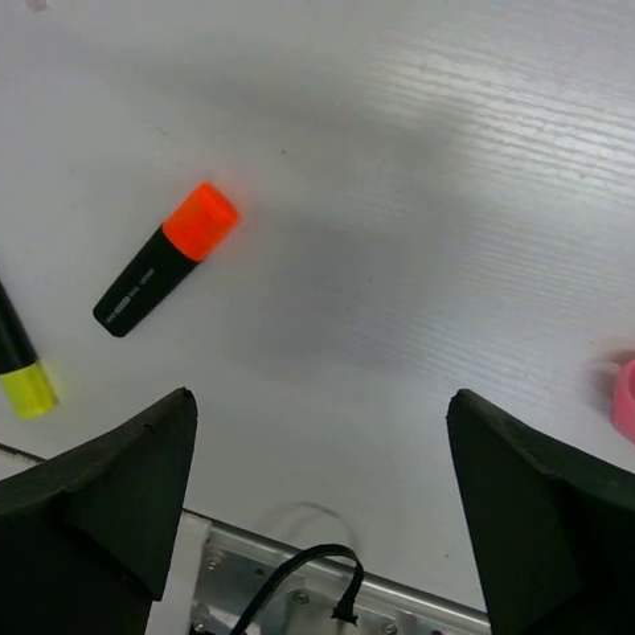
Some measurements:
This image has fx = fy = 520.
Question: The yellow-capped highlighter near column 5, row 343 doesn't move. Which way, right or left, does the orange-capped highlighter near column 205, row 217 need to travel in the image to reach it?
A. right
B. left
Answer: B. left

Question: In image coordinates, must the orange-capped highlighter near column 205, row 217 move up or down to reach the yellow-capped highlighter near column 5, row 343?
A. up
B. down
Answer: B. down

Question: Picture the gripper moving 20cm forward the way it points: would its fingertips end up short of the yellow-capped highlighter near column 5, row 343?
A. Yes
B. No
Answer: B. No

